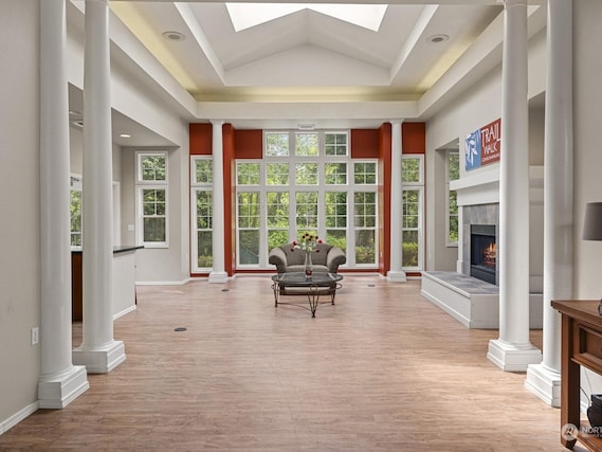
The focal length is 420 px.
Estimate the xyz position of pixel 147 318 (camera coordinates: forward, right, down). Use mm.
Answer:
(5680, -2061, 1237)

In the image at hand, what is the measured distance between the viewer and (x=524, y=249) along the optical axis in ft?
11.8

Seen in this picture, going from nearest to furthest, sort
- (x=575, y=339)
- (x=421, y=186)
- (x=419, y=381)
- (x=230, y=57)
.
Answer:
(x=575, y=339) → (x=419, y=381) → (x=230, y=57) → (x=421, y=186)

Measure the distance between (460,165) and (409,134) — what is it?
249 cm

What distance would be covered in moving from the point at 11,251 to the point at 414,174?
815 centimetres

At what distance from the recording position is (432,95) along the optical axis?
7812 mm

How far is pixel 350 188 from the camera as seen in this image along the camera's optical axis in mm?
9792

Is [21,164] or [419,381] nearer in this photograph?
[21,164]

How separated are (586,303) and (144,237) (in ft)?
26.7

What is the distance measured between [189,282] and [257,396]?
6.18 meters

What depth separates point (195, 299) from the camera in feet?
23.2

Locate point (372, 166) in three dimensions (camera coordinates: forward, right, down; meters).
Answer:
(9.83, 1.69, -1.39)

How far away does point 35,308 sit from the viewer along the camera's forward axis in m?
3.00

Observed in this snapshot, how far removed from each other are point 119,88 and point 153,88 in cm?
102

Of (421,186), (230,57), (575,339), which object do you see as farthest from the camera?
(421,186)

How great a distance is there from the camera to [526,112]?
3570mm

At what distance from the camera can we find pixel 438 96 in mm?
7429

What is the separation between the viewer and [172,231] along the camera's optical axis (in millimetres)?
8805

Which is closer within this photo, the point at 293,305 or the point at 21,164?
the point at 21,164

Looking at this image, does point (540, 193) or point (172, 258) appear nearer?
point (540, 193)

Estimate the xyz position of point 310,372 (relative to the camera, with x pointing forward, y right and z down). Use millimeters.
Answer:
(3619, 83, 1255)

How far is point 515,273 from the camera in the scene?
3.60 meters

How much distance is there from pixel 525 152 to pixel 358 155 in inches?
247
